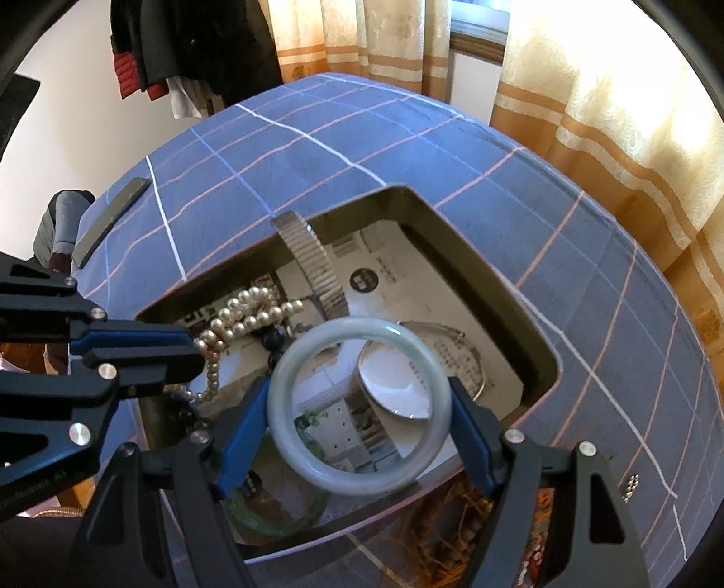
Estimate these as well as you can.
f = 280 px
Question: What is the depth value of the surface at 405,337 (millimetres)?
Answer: 106 millimetres

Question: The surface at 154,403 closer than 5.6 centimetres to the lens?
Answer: no

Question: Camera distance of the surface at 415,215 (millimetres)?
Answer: 174 millimetres

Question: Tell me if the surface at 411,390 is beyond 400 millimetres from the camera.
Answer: no

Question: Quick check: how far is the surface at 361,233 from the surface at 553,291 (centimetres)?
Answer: 15.3 centimetres

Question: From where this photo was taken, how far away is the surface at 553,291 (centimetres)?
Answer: 17.0 centimetres

